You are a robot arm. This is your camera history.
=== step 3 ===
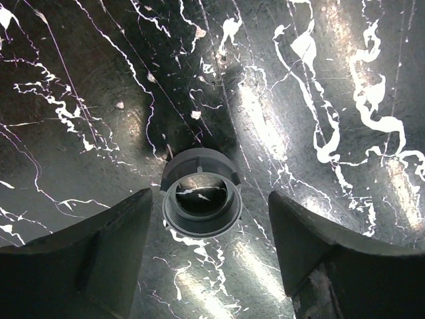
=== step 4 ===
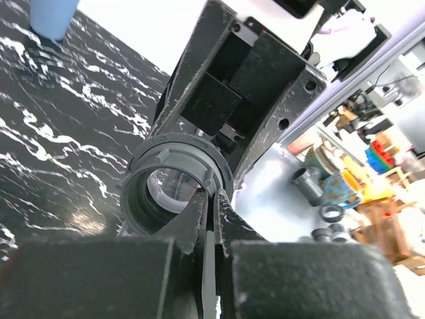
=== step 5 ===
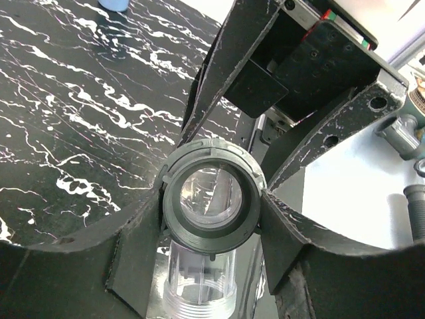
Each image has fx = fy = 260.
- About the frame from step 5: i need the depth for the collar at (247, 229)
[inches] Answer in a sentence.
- In camera coordinates, the collar at (247, 229) has a depth of 5.5 in.
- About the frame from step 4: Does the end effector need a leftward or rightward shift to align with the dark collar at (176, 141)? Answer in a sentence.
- To bring the tool in line with the dark collar at (176, 141), nudge it left.
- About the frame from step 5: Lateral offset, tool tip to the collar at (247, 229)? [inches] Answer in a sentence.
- The lateral move that lines the hand up with the collar at (247, 229) is 0.8 in right.
